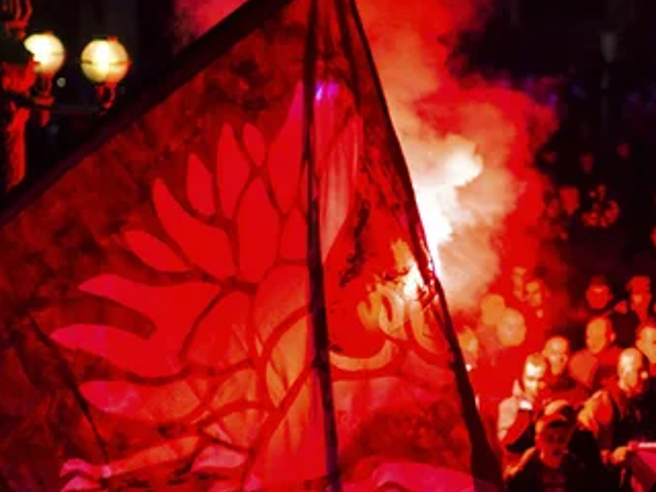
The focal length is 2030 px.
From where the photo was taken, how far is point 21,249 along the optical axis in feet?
15.7

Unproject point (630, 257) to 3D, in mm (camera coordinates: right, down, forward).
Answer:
(2158, 80, 14458)

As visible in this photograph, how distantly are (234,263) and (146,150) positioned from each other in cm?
43

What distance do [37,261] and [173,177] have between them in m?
0.46

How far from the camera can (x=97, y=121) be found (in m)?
4.94

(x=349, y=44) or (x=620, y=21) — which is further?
(x=620, y=21)

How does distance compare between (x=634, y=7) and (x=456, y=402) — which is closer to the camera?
(x=456, y=402)

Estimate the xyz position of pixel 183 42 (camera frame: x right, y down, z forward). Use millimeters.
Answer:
(-880, -1242, 12403)

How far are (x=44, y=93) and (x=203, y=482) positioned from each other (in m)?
8.24

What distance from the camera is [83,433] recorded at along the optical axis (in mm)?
4919

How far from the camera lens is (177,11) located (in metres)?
12.1

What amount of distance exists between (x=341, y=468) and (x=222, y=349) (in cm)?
48

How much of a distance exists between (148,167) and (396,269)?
874mm

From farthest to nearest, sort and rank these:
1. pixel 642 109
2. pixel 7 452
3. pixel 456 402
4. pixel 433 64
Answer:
1. pixel 642 109
2. pixel 433 64
3. pixel 456 402
4. pixel 7 452

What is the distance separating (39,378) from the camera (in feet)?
15.9

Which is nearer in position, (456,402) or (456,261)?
(456,402)

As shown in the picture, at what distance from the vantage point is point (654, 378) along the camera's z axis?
1109 cm

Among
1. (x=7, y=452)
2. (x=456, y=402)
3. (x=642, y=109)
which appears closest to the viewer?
(x=7, y=452)

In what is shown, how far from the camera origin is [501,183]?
42.8ft

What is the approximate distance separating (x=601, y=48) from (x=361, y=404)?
103 ft

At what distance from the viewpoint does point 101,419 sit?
16.2 ft

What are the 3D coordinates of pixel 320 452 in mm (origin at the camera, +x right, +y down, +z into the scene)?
(-19, 545, 5361)

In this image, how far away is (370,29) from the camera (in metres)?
11.1
